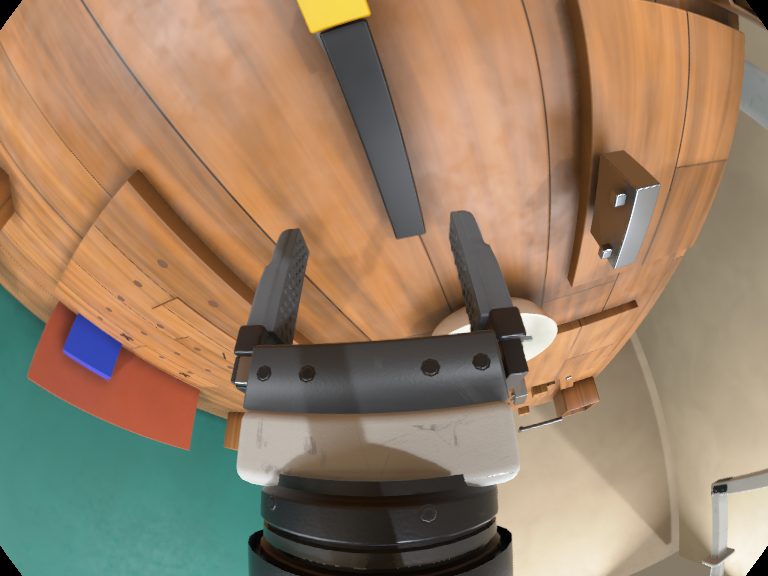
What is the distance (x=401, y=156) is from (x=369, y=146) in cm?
2.3

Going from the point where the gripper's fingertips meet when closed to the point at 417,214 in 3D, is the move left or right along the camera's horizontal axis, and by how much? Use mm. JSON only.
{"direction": "right", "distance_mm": 32}

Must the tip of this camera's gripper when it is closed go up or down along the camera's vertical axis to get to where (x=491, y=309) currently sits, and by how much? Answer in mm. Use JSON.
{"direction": "down", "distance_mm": 33}

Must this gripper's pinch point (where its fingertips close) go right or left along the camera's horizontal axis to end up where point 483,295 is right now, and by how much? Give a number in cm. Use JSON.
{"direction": "right", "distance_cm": 3.7}

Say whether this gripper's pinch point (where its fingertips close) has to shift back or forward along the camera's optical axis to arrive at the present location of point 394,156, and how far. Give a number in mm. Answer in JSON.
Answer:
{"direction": "forward", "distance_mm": 51}

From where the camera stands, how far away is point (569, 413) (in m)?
0.888

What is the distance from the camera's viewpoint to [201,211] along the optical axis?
0.233 m

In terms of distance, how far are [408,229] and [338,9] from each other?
7.06 inches

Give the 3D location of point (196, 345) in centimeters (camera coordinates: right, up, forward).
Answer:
(-34.8, -10.7, 42.9)

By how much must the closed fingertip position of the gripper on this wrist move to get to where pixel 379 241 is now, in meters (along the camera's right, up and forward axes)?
(-0.001, 0.021, 0.151)

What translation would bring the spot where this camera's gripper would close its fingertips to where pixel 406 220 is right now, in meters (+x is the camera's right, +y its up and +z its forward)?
(0.023, 0.030, 0.101)

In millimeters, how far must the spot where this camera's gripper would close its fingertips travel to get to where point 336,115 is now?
115

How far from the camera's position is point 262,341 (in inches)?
3.40

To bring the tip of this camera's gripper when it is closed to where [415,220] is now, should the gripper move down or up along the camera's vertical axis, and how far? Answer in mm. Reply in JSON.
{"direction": "up", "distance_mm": 31}

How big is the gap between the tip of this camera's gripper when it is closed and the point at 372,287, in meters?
0.213

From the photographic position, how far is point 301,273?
0.121 meters

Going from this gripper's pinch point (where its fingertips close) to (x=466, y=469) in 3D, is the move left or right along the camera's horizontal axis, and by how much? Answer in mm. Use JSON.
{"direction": "right", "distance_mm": 22}

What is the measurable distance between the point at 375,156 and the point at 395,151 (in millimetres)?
14

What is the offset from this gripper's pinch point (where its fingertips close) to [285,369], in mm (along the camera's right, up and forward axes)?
(-22, -48, -58)

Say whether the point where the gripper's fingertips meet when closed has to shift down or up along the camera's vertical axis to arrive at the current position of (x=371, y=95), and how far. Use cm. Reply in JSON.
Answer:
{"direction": "up", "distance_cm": 9.0}
